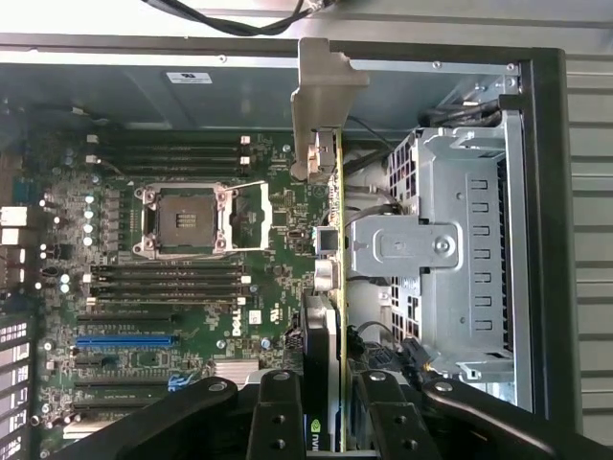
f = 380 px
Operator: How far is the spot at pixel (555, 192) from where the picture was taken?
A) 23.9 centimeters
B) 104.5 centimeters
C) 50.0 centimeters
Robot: A)
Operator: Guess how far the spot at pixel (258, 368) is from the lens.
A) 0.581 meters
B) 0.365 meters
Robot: B)
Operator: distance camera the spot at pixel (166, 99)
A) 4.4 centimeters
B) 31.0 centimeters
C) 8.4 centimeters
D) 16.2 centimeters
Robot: B)
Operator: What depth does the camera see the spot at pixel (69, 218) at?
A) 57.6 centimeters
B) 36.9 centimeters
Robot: B)
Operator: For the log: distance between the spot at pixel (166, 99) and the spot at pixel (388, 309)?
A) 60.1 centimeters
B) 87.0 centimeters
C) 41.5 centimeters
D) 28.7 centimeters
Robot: D)
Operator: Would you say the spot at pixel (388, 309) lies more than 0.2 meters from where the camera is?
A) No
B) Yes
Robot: B)
